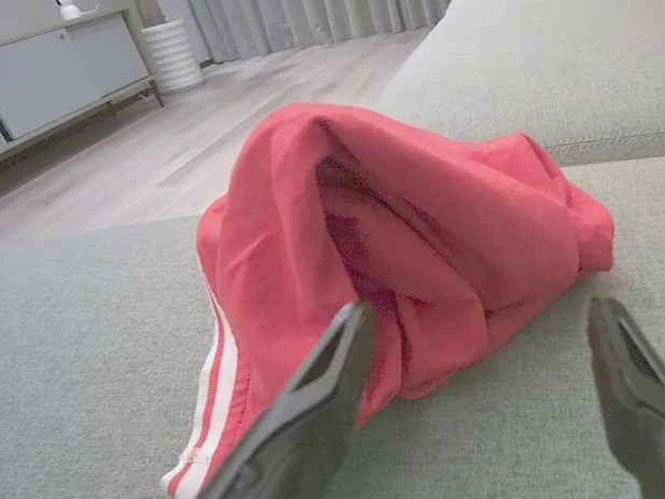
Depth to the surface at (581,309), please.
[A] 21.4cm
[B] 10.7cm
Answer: A
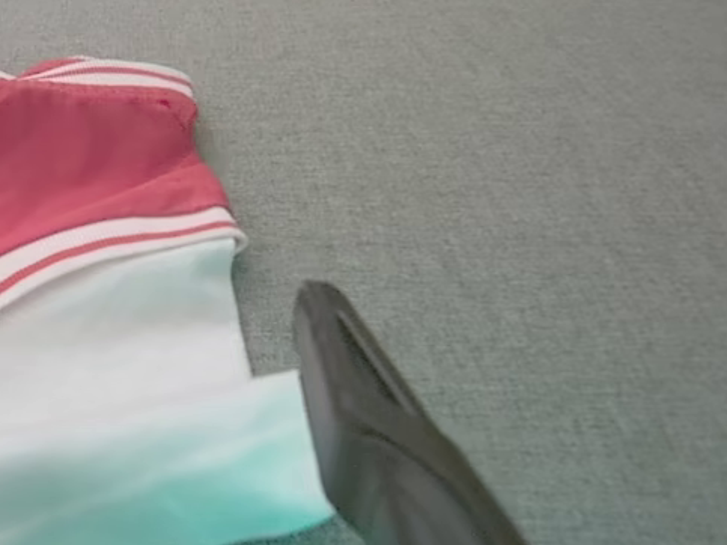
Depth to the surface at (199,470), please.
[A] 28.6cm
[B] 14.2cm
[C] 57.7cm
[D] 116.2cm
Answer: B
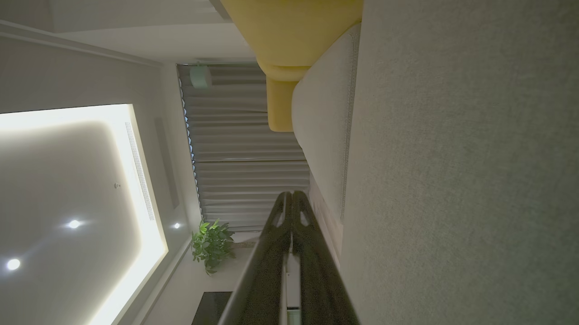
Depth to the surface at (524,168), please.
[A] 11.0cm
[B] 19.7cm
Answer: A
